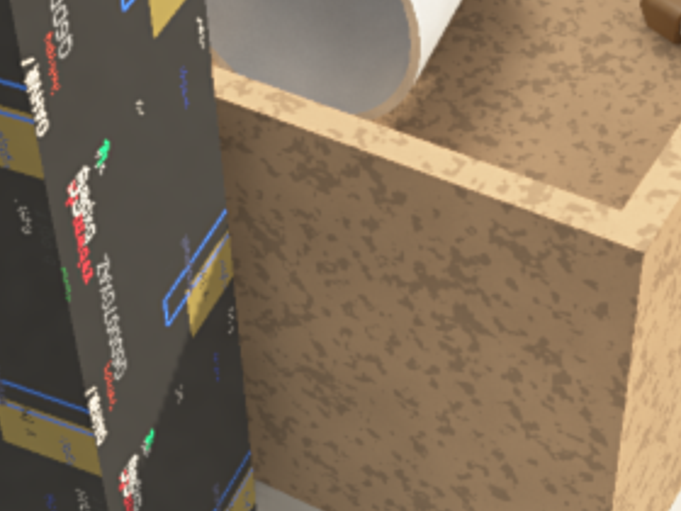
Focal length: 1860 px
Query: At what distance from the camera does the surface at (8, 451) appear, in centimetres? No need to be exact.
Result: 33 cm.
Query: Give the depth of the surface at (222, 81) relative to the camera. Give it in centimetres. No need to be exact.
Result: 36 cm.
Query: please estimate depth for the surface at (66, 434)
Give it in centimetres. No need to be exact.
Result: 32 cm.
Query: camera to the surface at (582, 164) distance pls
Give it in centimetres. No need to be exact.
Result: 51 cm.
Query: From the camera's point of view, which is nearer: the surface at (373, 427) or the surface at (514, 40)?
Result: The surface at (373, 427).
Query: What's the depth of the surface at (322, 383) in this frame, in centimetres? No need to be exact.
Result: 40 cm.
